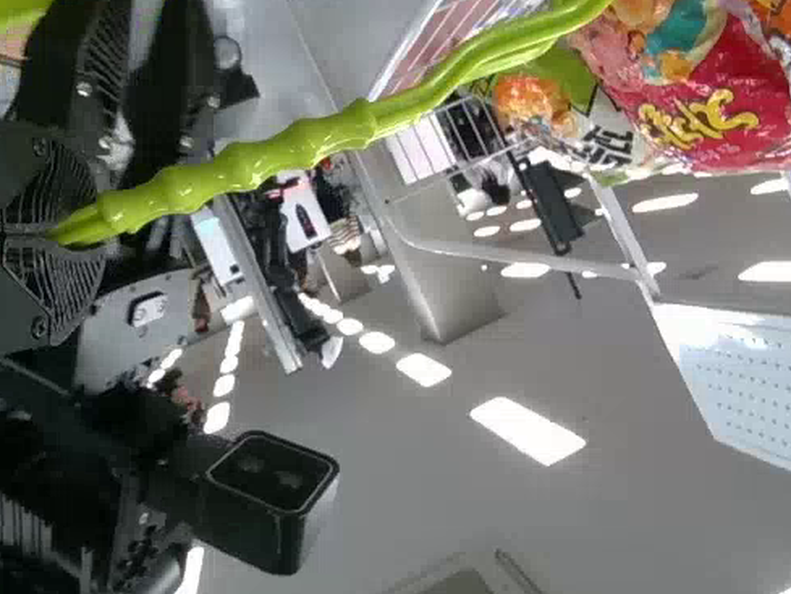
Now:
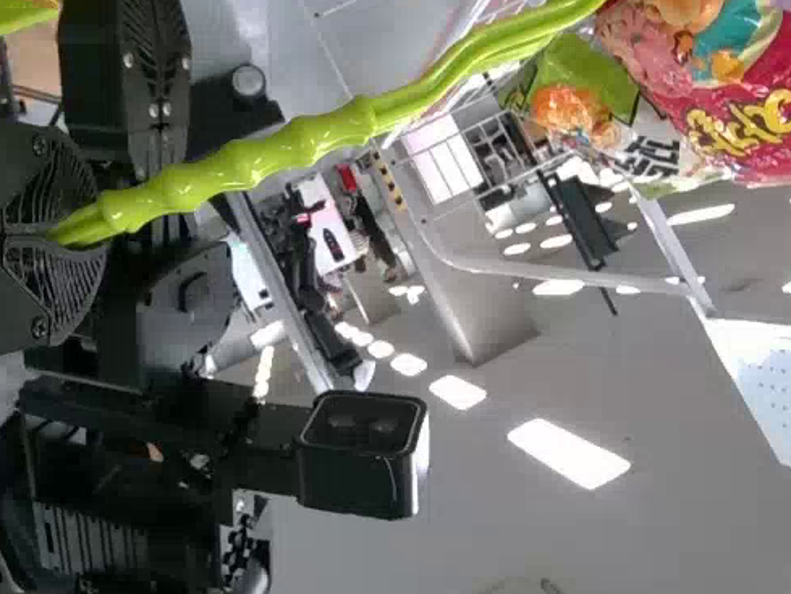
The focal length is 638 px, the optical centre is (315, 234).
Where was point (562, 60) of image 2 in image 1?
hidden
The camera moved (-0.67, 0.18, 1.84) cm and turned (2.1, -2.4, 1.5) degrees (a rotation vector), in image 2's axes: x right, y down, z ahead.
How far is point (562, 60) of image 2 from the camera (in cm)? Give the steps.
Same point in image 1: hidden, so can't triangulate
Depth by eye: about 58.7 cm
